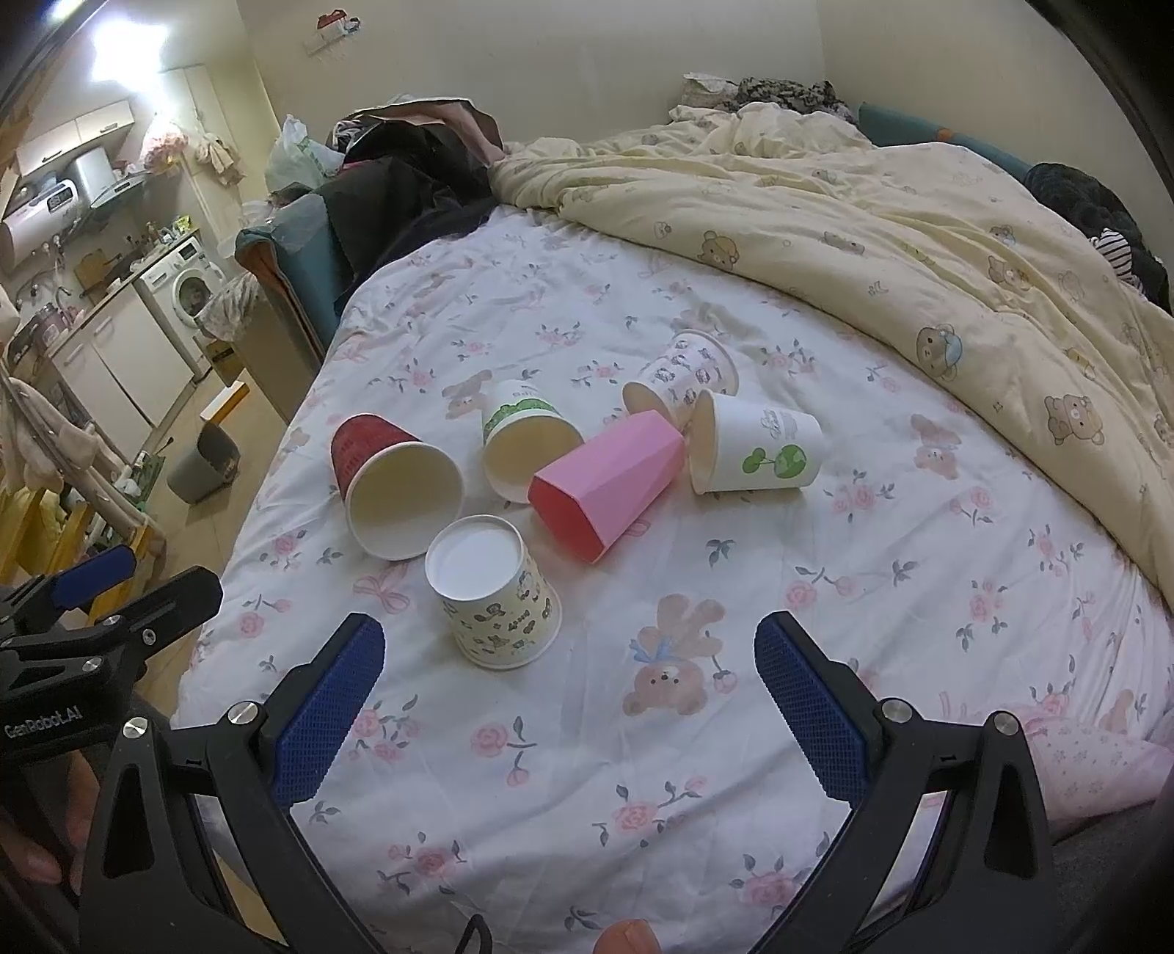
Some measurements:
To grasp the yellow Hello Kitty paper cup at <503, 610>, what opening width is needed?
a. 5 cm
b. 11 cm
a. 5 cm
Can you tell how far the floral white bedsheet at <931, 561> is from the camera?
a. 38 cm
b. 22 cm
b. 22 cm
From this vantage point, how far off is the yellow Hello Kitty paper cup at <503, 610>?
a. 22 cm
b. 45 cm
a. 22 cm
